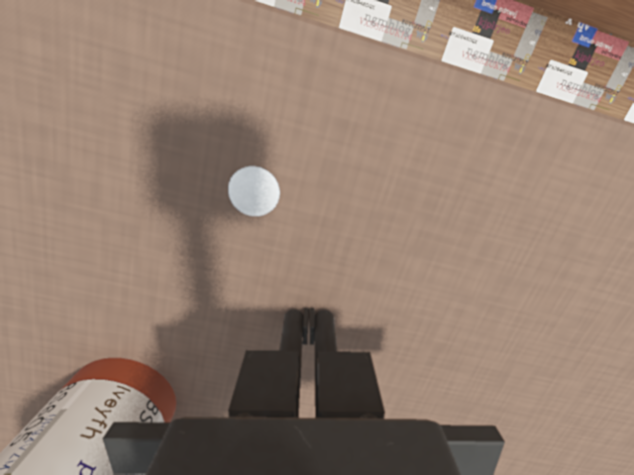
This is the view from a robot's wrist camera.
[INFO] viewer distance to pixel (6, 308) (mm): 148
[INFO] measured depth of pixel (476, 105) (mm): 122
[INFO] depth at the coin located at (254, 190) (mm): 130
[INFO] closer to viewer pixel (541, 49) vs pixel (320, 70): pixel (320, 70)
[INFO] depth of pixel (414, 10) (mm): 619
